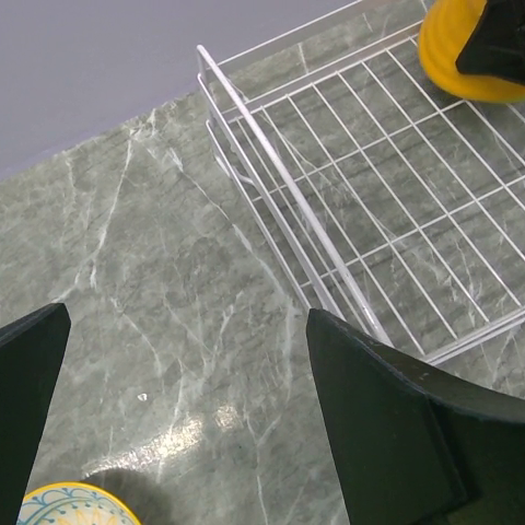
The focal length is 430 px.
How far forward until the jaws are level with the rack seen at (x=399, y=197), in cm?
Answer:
~21.9 cm
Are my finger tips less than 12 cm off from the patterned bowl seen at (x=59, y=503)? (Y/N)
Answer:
N
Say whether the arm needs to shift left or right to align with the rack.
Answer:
right
